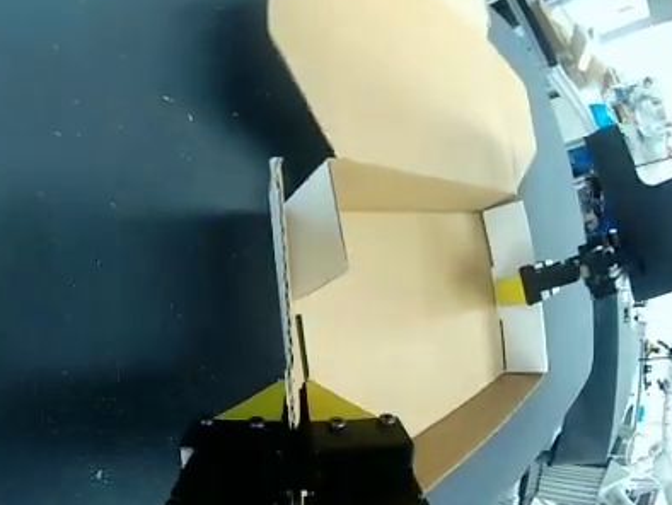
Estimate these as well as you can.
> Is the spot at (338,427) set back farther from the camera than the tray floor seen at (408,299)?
Nope.
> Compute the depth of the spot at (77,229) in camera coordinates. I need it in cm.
It's 10.5 centimeters away.
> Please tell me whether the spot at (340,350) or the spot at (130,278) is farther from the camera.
the spot at (340,350)
